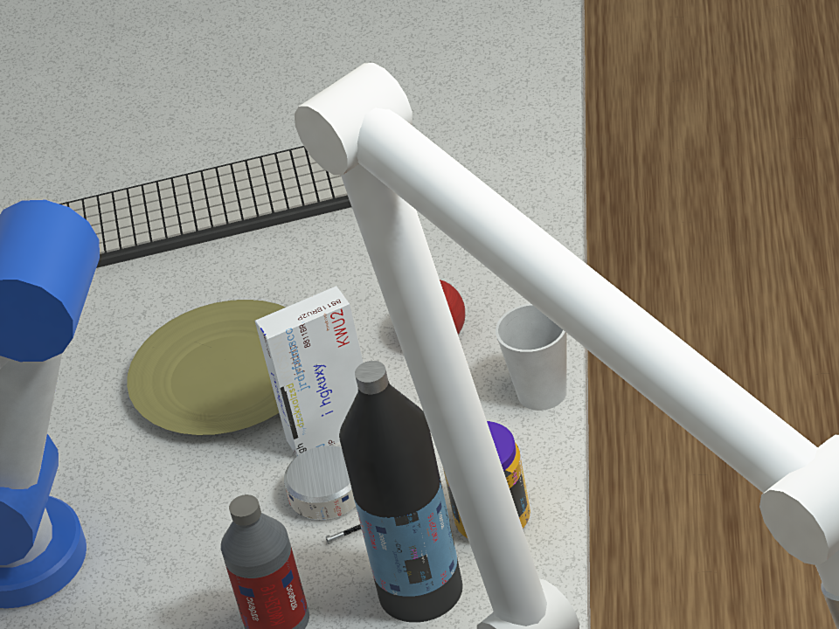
1. How far into the scene is the point at <565, 495>, counting from the camera?
2.72 m
2. What's the camera's distance to the bolt located at <342, 534>?
2.72 m
3. Please estimate how far the cup located at <534, 356> lies from the bolt located at <342, 534>.
0.28 m
